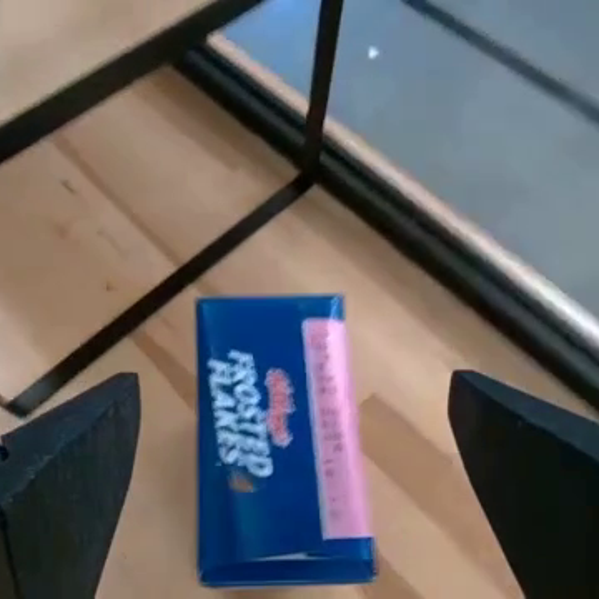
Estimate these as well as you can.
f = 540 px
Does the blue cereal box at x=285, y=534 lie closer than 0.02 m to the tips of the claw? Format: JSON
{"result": false}
